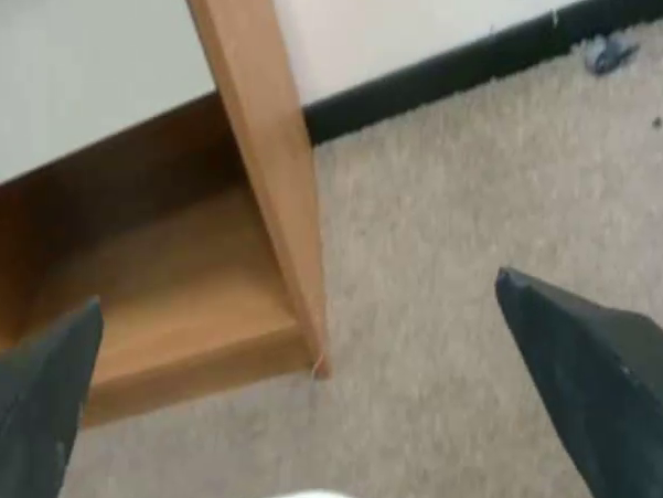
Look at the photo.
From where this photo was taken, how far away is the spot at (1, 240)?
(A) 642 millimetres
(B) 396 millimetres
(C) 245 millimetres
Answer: (A)
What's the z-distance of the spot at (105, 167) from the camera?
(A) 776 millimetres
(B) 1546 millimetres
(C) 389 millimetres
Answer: (A)
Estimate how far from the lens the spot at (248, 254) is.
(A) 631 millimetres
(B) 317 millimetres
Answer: (A)
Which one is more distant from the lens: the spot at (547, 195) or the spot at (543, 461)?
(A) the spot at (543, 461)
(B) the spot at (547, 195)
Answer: (B)
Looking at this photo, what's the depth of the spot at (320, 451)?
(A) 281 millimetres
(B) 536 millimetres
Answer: (B)
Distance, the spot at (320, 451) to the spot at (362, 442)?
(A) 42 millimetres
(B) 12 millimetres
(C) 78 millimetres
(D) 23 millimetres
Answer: (A)
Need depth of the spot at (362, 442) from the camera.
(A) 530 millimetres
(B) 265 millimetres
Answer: (A)
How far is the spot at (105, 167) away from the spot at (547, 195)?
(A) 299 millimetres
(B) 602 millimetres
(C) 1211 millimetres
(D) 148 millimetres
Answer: (B)
